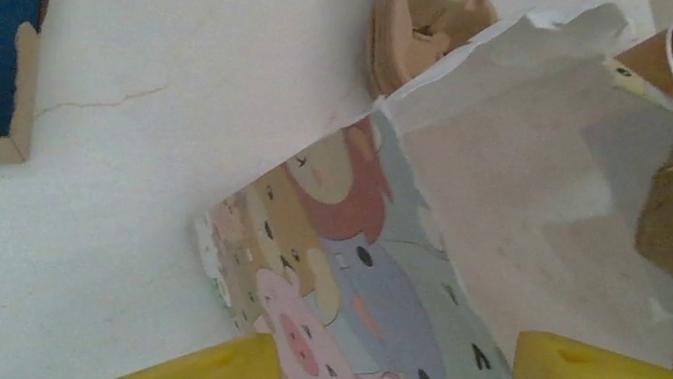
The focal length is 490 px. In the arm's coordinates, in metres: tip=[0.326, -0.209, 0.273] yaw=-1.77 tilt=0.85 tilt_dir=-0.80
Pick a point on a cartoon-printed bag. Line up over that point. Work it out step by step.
Cartoon-printed bag: at (369, 313)
Spot straight below the gripper: (175, 310)
Error right in the image ≈ 0.027 m
Error up in the image ≈ 0.006 m
Image right, in the arm's axes = (cos(yaw), sin(yaw)) = (cos(-1.77), sin(-1.77)) = (-0.198, -0.980)
Image up, in the arm's axes = (-sin(yaw), cos(yaw)) = (0.980, -0.198)
Move = error right × image right + error up × image up = 0.027 × (-0.198, -0.980) + 0.006 × (0.980, -0.198) = (0.001, -0.028) m
Target = tip + move = (0.326, -0.209) + (0.001, -0.028) = (0.327, -0.237) m
Distance to move = √(0.001² + (-0.028)²) = 0.028 m
Lined up already (within 0.02 m)? 0.028 ≥ 0.02, so no
